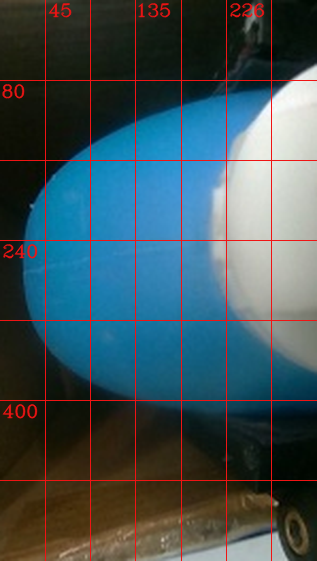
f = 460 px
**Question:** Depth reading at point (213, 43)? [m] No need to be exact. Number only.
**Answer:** 0.09

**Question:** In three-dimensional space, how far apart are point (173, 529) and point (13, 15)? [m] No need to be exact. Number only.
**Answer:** 0.09

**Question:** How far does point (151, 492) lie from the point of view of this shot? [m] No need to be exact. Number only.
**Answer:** 0.09

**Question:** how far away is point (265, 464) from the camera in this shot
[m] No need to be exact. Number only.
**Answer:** 0.07

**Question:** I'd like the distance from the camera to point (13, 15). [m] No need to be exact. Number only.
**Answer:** 0.08

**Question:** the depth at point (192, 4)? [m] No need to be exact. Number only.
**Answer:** 0.09

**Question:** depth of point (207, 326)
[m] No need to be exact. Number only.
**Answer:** 0.07

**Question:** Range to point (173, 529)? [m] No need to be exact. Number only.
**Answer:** 0.08

